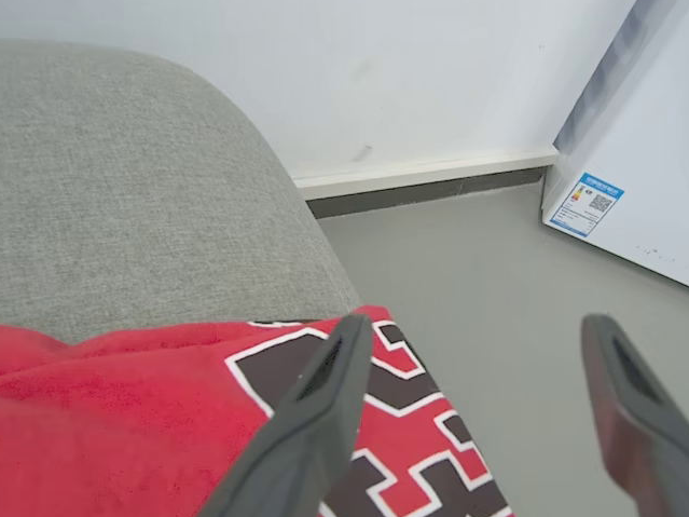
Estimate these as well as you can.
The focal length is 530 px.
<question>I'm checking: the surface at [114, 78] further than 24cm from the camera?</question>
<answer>yes</answer>
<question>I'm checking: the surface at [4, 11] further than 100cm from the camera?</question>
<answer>no</answer>
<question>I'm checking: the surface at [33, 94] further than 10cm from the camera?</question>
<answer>yes</answer>
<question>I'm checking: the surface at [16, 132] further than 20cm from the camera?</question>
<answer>yes</answer>
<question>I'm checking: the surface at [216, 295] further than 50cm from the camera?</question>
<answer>no</answer>
